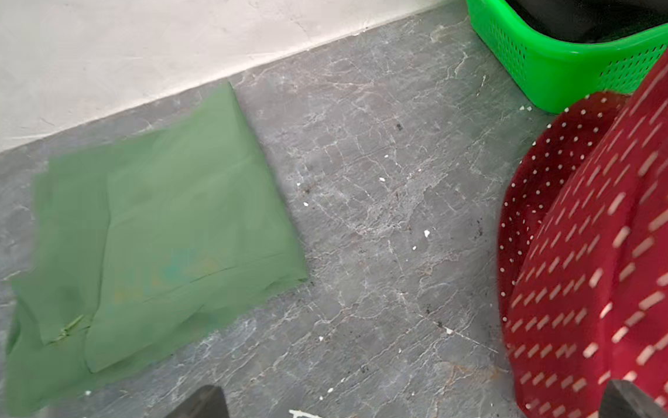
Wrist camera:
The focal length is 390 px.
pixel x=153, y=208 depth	405 mm.
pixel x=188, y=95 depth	499 mm.
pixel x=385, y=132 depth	397 mm.
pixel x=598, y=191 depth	138 mm.
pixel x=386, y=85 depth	433 mm.
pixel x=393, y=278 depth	310 mm.
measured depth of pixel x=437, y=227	323 mm.
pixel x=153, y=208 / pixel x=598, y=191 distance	375 mm.
